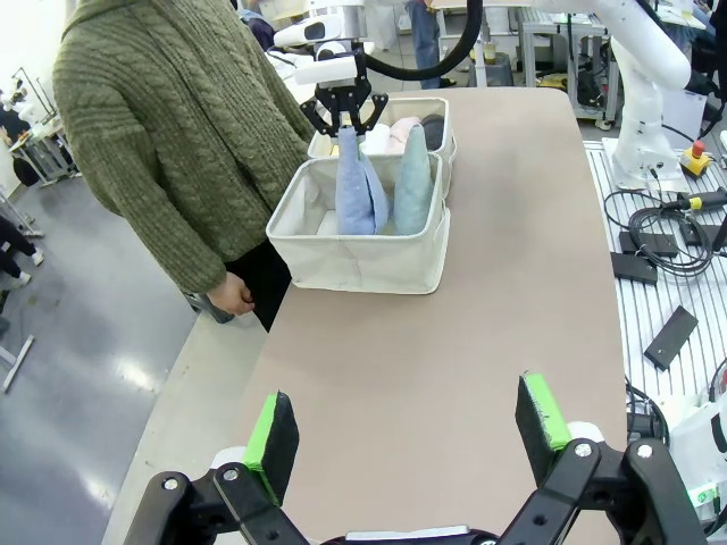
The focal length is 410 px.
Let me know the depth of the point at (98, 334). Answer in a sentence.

The distance from the camera to the point at (98, 334) is 215 cm.

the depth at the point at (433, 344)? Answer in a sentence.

Relative to the camera, the point at (433, 344) sits at a depth of 63 cm.

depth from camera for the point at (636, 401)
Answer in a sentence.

The distance from the camera to the point at (636, 401) is 60 cm.

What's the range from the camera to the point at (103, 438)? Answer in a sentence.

From the viewpoint of this photo, the point at (103, 438) is 167 cm away.

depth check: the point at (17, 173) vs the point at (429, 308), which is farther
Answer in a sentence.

Of the point at (17, 173) and the point at (429, 308), the more distant from the viewpoint is the point at (17, 173).

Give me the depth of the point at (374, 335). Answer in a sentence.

Along the camera's viewing axis, the point at (374, 335) is 67 cm out.

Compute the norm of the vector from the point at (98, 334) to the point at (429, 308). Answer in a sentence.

The point at (98, 334) and the point at (429, 308) are 228 cm apart.

